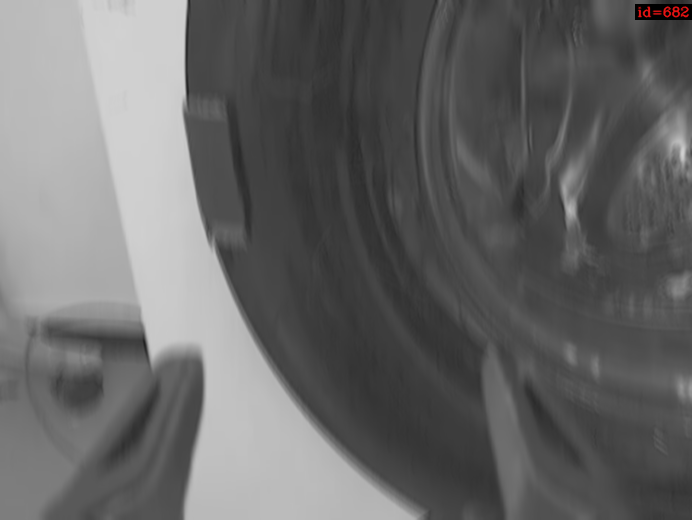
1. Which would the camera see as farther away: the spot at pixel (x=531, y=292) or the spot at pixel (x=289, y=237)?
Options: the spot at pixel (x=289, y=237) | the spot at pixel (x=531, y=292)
the spot at pixel (x=531, y=292)
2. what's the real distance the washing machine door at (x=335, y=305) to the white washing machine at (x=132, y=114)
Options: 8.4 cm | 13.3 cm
13.3 cm
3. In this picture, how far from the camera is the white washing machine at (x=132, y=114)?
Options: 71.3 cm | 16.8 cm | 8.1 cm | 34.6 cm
34.6 cm
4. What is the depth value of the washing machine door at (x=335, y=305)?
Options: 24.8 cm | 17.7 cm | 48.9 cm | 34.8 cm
34.8 cm
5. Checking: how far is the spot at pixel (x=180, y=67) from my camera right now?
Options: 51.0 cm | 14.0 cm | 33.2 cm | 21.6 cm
33.2 cm
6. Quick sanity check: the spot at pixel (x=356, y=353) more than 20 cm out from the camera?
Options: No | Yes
Yes
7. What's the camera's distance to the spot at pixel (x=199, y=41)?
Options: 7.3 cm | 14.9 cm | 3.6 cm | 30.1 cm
30.1 cm
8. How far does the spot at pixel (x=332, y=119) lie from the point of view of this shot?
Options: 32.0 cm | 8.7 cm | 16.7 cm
32.0 cm
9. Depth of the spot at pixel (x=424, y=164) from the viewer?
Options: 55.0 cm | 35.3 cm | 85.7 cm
35.3 cm
